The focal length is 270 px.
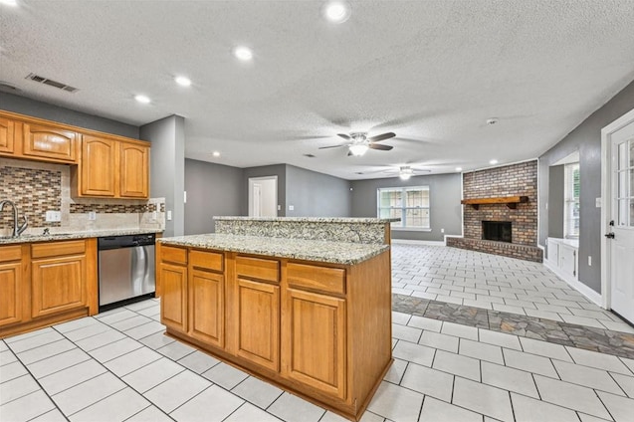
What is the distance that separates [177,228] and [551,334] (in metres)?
4.25

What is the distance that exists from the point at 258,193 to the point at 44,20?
6625 millimetres

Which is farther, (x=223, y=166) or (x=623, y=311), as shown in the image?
(x=223, y=166)

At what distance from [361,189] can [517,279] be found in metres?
6.46

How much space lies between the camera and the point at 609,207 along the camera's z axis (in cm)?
306

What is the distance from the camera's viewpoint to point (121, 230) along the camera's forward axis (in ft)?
11.3

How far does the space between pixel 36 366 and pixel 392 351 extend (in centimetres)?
272

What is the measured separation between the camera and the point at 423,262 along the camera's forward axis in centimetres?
603

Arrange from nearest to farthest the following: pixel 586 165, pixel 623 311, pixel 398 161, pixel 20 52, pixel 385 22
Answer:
pixel 385 22 → pixel 20 52 → pixel 623 311 → pixel 586 165 → pixel 398 161

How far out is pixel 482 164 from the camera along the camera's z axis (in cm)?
712

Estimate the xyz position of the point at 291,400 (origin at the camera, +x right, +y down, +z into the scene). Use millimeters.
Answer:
(-160, 1178, 1690)

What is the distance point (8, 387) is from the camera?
1781mm

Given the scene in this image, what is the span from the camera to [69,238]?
2814mm

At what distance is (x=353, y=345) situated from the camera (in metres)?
1.50

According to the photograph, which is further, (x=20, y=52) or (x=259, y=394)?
(x=20, y=52)

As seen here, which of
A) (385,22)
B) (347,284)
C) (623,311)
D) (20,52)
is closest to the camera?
(347,284)

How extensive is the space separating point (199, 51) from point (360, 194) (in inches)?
345

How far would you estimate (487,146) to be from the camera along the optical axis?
5196 mm

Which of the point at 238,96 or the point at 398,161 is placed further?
the point at 398,161

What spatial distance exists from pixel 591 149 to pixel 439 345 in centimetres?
335

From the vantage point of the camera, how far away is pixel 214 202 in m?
7.04

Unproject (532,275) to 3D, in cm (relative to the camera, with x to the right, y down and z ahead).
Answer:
(381, 113, 479)

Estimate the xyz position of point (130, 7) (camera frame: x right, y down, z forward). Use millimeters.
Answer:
(-1157, -1266, 1695)
